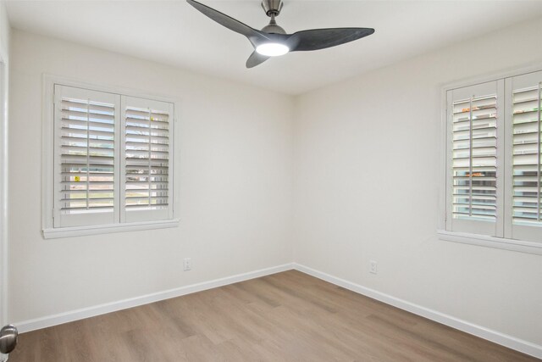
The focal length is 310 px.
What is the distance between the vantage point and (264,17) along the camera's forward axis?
2.29 m

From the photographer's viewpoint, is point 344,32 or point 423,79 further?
point 423,79

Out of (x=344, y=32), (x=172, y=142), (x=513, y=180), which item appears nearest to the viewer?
(x=344, y=32)

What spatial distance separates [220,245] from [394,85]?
2.66 metres

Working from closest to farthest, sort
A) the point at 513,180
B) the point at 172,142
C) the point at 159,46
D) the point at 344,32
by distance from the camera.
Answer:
the point at 344,32 < the point at 513,180 < the point at 159,46 < the point at 172,142

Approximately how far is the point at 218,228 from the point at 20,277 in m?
1.88

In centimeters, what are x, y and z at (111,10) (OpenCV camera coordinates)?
(-115, -123, 225)

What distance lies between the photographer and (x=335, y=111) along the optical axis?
3.88 meters

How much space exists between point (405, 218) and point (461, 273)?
684 mm

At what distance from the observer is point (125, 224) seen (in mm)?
3076

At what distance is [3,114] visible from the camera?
2018mm

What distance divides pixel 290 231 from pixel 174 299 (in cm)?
185

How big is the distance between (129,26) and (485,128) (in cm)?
298

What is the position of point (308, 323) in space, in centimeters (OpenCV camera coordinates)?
(34, 130, 285)

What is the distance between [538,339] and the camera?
230cm

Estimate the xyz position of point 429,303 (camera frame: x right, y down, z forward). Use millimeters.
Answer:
(1498, 1158, 2936)

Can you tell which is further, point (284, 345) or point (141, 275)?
point (141, 275)

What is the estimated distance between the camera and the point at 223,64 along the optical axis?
328 centimetres

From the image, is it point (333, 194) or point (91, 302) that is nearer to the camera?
point (91, 302)

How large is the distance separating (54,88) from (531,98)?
3856 mm

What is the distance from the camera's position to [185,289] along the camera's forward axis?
3486mm

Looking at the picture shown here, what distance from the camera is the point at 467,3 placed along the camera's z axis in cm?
213

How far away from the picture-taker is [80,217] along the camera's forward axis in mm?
2836
